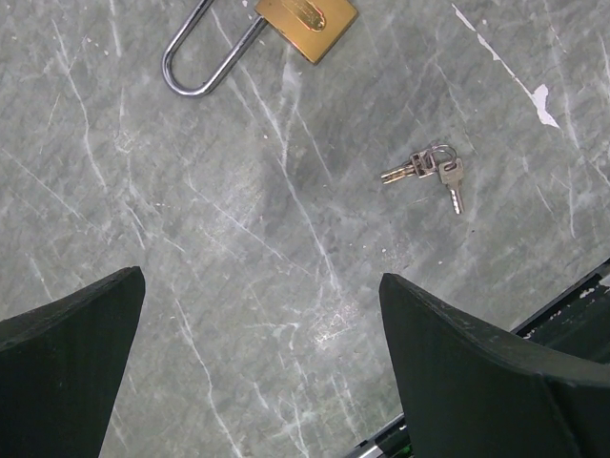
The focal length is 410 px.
Is the brass padlock at pixel [311, 21] within a radius of 30 cm around the gripper fingertips?
Answer:
yes
For alignment with the small silver key at pixel [452, 171], would you move the gripper left or right?
Answer:
right
how far ahead along the gripper direction is the small silver key at pixel [452, 171]
Answer:
14.5 cm
